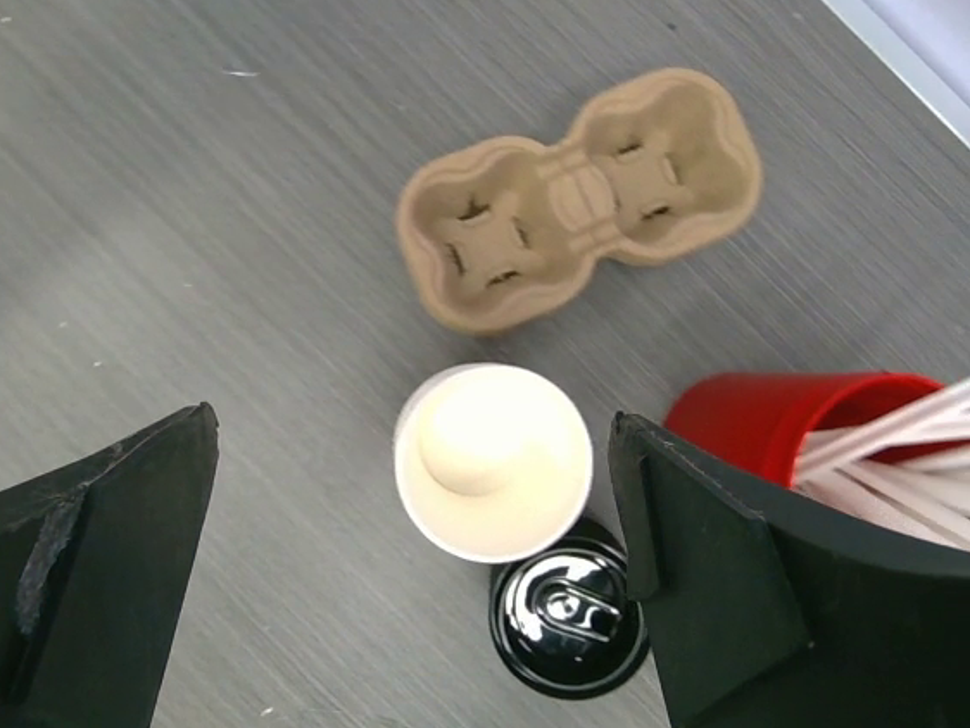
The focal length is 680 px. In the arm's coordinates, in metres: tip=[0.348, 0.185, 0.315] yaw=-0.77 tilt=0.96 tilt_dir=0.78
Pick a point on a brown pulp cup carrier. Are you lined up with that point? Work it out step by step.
Brown pulp cup carrier: pixel (510, 219)
Where the gripper would land if lowered straight down: (404, 415)
Offset right in the image ≈ 0.067 m
Offset up in the image ≈ 0.122 m
Image right, in the arm's axes = (cos(yaw), sin(yaw)) = (cos(-0.77), sin(-0.77)) = (0.718, -0.696)
Image up, in the arm's axes = (-sin(yaw), cos(yaw)) = (0.696, 0.718)
Move = offset right × image right + offset up × image up = 0.067 × (0.718, -0.696) + 0.122 × (0.696, 0.718) = (0.133, 0.041) m
Goal = tip + move = (0.348, 0.185) + (0.133, 0.041) = (0.481, 0.226) m
Length of the move = √(0.133² + 0.041²) = 0.139 m
Lined up (within 0.02 m)? 0.139 ≥ 0.02, so no
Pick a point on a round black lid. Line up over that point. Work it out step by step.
Round black lid: pixel (566, 628)
Where the gripper would land if lowered straight down: (404, 415)
Offset right in the image ≈ 0.095 m
Offset up in the image ≈ -0.122 m
Image right, in the arm's axes = (cos(yaw), sin(yaw)) = (cos(-0.77), sin(-0.77)) = (0.718, -0.696)
Image up, in the arm's axes = (-sin(yaw), cos(yaw)) = (0.696, 0.718)
Move = offset right × image right + offset up × image up = 0.095 × (0.718, -0.696) + (-0.122) × (0.696, 0.718) = (-0.017, -0.154) m
Goal = tip + move = (0.348, 0.185) + (-0.017, -0.154) = (0.331, 0.031) m
Length of the move = √((-0.017)² + (-0.154)²) = 0.155 m
Already lined up (within 0.02 m)? 0.155 ≥ 0.02, so no
